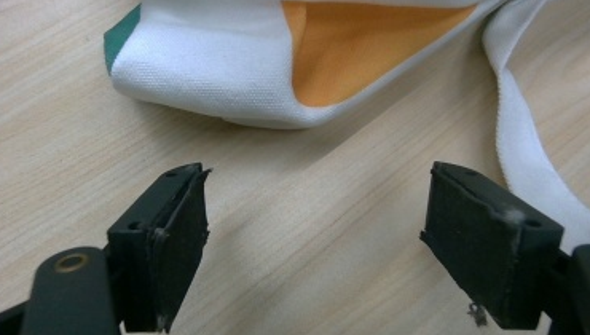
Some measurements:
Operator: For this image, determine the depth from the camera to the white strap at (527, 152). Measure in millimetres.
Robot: Depth: 128 mm.
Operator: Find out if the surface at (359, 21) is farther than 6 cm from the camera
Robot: yes
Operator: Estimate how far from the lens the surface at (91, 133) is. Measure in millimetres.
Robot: Estimated at 133 mm.
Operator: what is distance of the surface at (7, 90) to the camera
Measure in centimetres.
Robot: Maybe 14.0 cm.
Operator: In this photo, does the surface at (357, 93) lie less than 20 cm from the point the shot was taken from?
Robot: yes
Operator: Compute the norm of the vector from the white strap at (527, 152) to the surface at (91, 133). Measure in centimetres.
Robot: 16.5 cm
